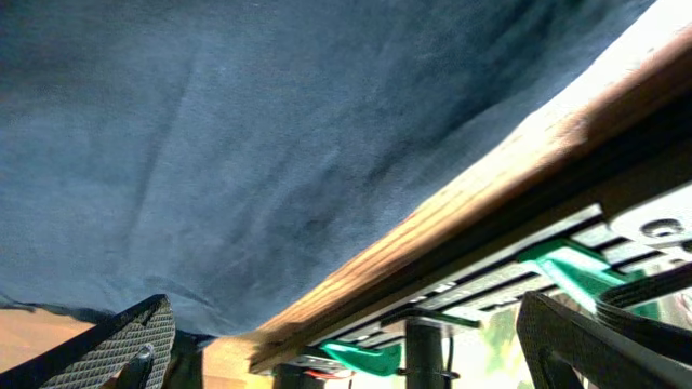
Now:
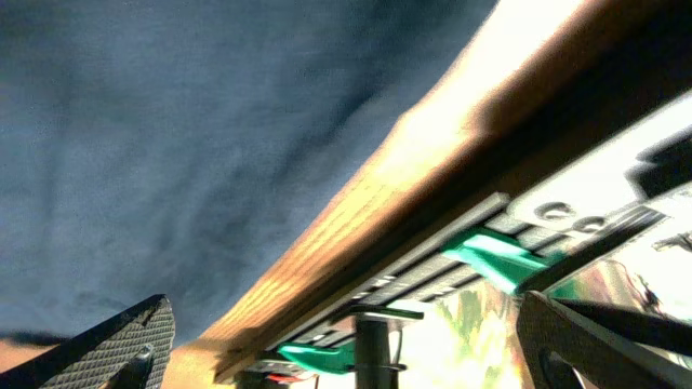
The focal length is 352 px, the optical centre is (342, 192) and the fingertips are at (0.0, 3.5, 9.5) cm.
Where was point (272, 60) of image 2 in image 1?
[388, 62]
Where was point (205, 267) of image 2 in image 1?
[275, 262]
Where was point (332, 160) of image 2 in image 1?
[438, 164]
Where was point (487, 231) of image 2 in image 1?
[571, 244]
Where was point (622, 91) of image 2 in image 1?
out of view
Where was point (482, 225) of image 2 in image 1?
[568, 237]
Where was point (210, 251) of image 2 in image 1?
[285, 246]
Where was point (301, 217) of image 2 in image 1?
[390, 219]
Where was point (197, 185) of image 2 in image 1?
[285, 181]
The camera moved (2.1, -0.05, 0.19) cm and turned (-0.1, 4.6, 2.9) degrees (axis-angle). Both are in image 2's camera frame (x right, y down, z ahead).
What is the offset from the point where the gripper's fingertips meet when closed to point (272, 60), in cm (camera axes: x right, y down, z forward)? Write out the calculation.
In image 1: (388, 62)
Lens distortion: small
Without the rotation = (388, 62) rotated by (0.1, -4.6, -2.9) degrees = (353, 61)
Shift in x = 353 - 272 = 81 px
Pixels from centre = 353 - 342 = 11 px
Depth = (focal length · move right - pixels from centre · move ahead) / shift = (352 · 2.1 - 11 · 0.19) / 81 = (739.2 - 2.09) / 81 = 737.11 / 81 = 9.1 cm
Right of the camera = (x - centre x) · depth / focal length = (272 - 342) · 9.1 / 352 = -1.8 cm
Down from the camera = (y - centre y) · depth / focal length = (60 - 192) · 9.1 / 352 = -3.4 cm
Offset = (right, down, depth) - fingertips = (-1.8, -3.4, 9.1) - (0.0, 3.5, 9.5) = (-1.8, -6.9, -0.4) cm
Between the fingers? no
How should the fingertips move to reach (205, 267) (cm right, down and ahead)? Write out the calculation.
In image 1: (275, 262)
Lens distortion: small
Without the rotation = (275, 262) rotated by (0.1, -4.6, -2.9) degrees = (249, 267)
Shift in x = 249 - 205 = 44 px
Pixels from centre = 249 - 342 = -93 px
Depth = (focal length · move right - pixels from centre · move ahead) / shift = (352 · 2.1 - (-93) · 0.19) / 44 = (739.2 - (-17.67)) / 44 = 756.87 / 44 = 17.2 cm
Right of the camera = (x - centre x) · depth / focal length = (205 - 342) · 17.2 / 352 = -6.7 cm
Down from the camera = (y - centre y) · depth / focal length = (267 - 192) · 17.2 / 352 = 3.7 cm
Offset = (right, down, depth) - fingertips = (-6.7, 3.7, 17.2) - (0.0, 3.5, 9.5) = (-6.7, 0.2, 7.7) cm
Between the fingers? no
